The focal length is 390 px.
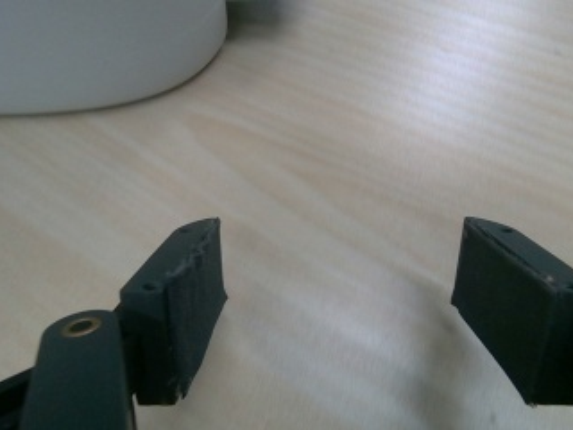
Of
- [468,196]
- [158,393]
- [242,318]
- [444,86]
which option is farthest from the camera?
[444,86]

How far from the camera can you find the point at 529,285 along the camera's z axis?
71 mm

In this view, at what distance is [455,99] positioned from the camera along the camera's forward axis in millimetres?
189

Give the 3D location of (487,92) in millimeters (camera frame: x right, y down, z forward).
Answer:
(102, -62, 191)

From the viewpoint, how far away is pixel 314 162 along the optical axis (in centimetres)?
17.1

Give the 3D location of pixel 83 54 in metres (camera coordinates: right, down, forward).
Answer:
(-0.089, -0.070, 0.174)

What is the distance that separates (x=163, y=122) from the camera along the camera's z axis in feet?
0.612

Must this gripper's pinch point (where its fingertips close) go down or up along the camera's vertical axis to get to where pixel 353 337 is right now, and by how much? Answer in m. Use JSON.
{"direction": "down", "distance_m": 0.035}

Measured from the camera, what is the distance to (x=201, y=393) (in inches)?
4.92

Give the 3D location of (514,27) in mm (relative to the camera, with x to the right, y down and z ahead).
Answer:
(132, -108, 218)

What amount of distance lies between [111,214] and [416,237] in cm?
12.2

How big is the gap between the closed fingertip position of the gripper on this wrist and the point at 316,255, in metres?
0.037

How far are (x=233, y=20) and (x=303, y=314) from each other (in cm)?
17.7

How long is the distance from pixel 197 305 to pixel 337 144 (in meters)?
0.114

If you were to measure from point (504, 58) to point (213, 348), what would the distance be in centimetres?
20.6

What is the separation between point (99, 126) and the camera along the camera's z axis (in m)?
0.187

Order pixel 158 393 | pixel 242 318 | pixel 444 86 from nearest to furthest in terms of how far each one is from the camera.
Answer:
pixel 158 393
pixel 242 318
pixel 444 86

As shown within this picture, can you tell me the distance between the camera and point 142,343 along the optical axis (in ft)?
0.230

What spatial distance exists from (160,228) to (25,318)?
5.4 centimetres

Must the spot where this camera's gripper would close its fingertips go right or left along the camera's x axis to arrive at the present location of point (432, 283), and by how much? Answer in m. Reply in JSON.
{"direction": "right", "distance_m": 0.040}

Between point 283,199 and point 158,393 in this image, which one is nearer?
point 158,393

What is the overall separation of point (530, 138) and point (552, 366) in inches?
5.46

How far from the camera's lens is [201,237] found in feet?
0.289

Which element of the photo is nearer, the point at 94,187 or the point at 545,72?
the point at 94,187

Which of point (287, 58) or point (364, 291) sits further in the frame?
point (287, 58)

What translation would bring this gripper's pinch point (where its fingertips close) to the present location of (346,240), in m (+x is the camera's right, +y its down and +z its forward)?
(0.010, 0.004, 0.039)

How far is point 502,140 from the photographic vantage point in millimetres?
175
